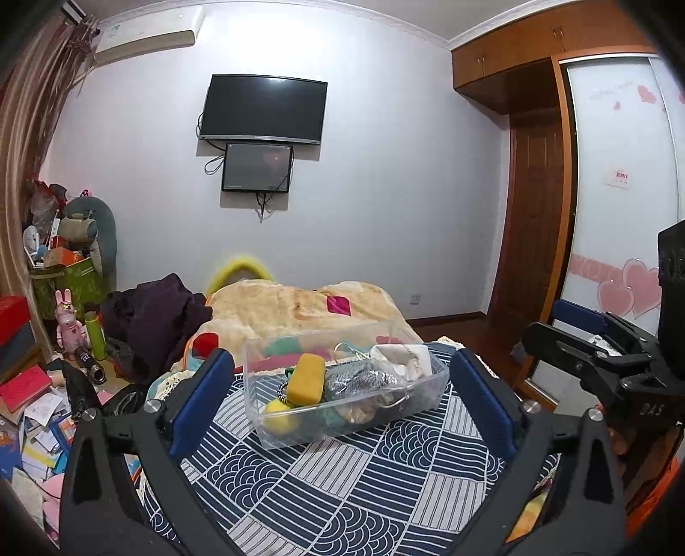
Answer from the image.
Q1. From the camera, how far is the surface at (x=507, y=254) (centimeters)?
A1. around 204.5cm

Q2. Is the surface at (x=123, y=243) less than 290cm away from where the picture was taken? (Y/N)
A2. Y

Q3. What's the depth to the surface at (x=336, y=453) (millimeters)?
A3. around 266mm

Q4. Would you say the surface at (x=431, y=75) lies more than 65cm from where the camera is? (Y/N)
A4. Y

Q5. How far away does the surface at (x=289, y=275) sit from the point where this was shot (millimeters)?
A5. around 1671mm

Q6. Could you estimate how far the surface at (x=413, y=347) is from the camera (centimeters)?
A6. around 34.3cm

